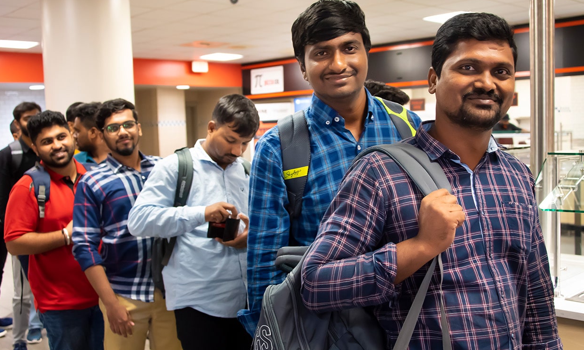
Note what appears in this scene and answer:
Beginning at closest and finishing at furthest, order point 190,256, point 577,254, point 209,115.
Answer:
point 190,256
point 577,254
point 209,115

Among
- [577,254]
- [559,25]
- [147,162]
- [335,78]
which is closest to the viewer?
[335,78]

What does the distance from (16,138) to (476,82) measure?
395cm

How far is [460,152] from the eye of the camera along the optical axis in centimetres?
127

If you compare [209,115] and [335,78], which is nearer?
[335,78]

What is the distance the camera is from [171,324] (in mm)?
2636

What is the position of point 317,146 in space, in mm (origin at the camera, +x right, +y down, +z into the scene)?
(71, -79, 1549)

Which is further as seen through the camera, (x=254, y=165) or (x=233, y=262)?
(x=233, y=262)

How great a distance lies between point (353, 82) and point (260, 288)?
63cm

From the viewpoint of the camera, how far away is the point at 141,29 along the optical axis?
916cm

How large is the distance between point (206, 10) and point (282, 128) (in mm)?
6770

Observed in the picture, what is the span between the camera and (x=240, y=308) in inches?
92.2

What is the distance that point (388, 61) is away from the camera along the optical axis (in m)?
11.4

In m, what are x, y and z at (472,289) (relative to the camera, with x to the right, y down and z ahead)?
(0.38, 0.24, 1.15)

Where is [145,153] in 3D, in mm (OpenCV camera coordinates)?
(-4049, -594, 15314)

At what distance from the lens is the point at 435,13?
8.53m

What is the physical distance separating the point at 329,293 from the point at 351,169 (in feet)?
0.94

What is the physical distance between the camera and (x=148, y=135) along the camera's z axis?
50.6ft

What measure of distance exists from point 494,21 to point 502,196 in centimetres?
39

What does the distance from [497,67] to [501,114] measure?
11 centimetres

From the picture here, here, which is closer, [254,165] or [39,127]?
[254,165]

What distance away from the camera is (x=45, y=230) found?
2.72m

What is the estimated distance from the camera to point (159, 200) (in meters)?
2.35
